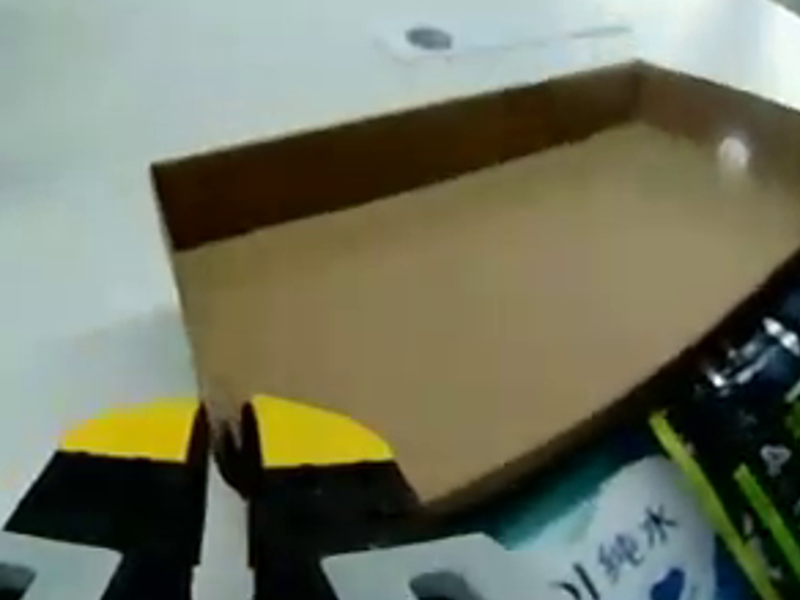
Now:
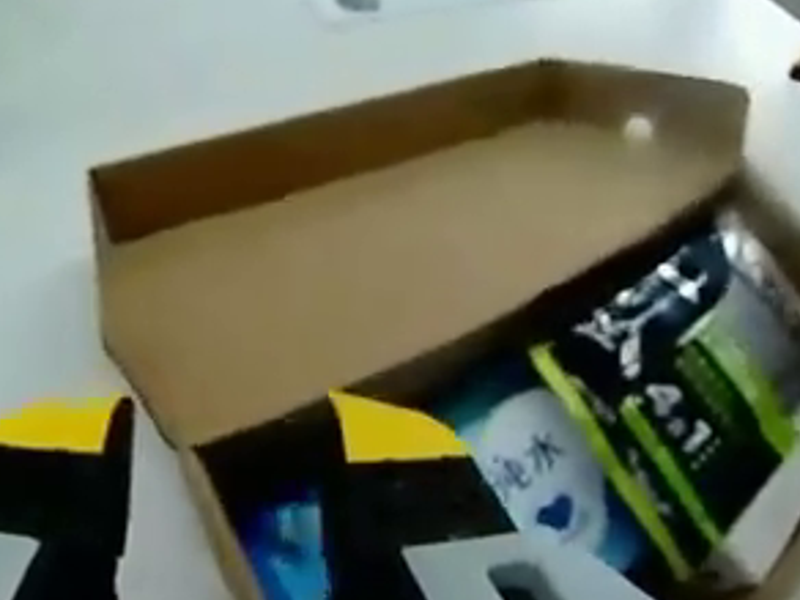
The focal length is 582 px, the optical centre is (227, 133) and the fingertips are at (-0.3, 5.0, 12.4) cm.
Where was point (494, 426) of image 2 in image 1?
[606, 499]
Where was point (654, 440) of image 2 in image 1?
[767, 503]
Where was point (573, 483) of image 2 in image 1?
[686, 555]
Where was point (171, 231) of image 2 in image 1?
[242, 237]
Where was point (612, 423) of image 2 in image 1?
[728, 489]
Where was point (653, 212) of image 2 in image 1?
[759, 261]
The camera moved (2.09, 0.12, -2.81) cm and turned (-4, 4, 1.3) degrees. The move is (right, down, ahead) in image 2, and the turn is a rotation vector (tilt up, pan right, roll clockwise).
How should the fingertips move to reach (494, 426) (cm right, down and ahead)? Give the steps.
In image 1: (606, 499)
Lens distortion: too large to triangulate
Depth by eye ≈ 17.8 cm
Right of the camera ≈ 9.8 cm
Down from the camera ≈ 10.7 cm
Offset = (right, down, depth) − fingertips = (9.8, 10.7, 17.8) − (-0.3, 5.0, 12.4) = (10.1, 5.7, 5.4) cm
Would closing now pinch that exact spot? no
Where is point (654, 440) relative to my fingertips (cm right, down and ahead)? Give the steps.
In image 1: (767, 503)
Lens distortion: too large to triangulate
Depth by eye ≈ 14.7 cm
Right of the camera ≈ 15.6 cm
Down from the camera ≈ 11.2 cm
Offset = (right, down, depth) − fingertips = (15.6, 11.2, 14.7) − (-0.3, 5.0, 12.4) = (15.9, 6.2, 2.3) cm
Would closing now pinch that exact spot? no
